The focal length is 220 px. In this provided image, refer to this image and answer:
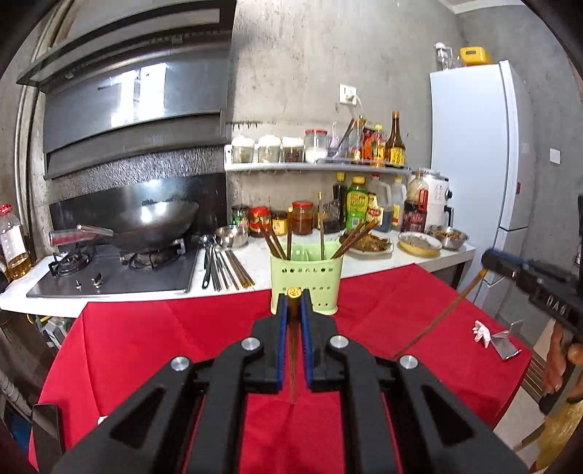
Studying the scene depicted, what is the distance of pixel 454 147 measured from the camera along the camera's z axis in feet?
2.771

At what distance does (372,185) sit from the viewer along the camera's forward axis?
3.128 ft

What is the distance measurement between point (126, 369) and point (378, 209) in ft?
3.383

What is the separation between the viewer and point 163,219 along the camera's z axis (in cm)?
73.4

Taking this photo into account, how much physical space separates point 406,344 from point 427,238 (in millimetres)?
586

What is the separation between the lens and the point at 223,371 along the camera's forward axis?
63mm

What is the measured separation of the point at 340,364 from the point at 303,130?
92.2 cm

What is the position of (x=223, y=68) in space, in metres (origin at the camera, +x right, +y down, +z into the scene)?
(-0.246, -0.645, 0.599)

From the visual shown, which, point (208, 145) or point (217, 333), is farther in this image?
point (208, 145)

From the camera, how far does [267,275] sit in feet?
2.028

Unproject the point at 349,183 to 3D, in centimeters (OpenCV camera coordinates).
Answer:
(26.2, -27.6, 94.8)

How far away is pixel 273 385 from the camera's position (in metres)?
0.065

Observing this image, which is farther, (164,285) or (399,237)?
(399,237)

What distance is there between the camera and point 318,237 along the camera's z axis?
35.49 inches

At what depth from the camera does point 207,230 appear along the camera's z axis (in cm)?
87.9

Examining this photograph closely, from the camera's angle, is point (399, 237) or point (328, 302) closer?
point (328, 302)

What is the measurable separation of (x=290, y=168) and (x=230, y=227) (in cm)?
30.9

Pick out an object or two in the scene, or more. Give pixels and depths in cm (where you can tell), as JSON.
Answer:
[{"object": "brown chopstick", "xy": [293, 350]}, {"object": "pale green perforated utensil holder", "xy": [306, 274], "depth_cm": 41.7}, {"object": "red cloth", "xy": [146, 339], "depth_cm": 34.6}]
